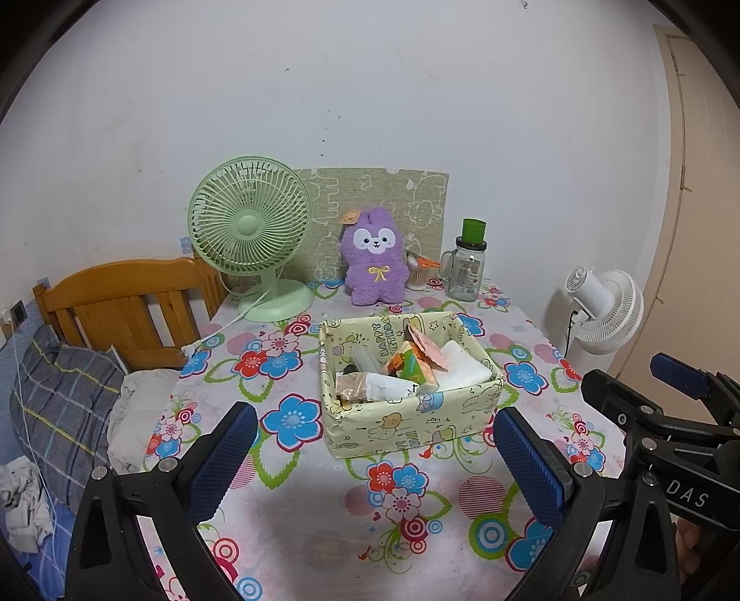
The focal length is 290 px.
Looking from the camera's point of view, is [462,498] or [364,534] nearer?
[364,534]

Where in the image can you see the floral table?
[296,523]

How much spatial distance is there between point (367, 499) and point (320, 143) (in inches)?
26.23

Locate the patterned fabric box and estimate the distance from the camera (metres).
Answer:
[416, 426], 0.285 metres

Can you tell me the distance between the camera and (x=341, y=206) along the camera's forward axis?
62.9 centimetres

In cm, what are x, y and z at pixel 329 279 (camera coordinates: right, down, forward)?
(-11.1, -11.4, 72.4)

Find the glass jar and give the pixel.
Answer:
(466, 268)

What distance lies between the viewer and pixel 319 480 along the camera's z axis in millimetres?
282

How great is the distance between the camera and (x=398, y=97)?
49.7 centimetres

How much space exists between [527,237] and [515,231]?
5.2 cm

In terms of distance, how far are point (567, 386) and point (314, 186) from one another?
2.185 ft

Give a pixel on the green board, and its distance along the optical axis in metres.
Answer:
(416,204), 0.648 metres

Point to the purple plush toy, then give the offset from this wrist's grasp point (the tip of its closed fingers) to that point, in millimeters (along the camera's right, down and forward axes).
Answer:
(376, 257), offset (7, -174, 458)

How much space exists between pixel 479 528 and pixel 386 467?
131 millimetres

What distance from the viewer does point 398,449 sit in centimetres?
30.9

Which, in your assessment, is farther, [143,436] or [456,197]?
[456,197]

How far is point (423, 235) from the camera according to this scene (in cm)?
69.4

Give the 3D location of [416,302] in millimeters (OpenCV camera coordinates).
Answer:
(98, -47, 635)

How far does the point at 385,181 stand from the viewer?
24.00 inches

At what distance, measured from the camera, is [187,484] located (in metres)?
0.06

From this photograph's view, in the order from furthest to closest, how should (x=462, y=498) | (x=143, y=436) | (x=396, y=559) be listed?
(x=143, y=436) > (x=462, y=498) > (x=396, y=559)

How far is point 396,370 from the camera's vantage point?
33.9 centimetres

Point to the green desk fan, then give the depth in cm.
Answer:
(252, 231), 41.2 cm
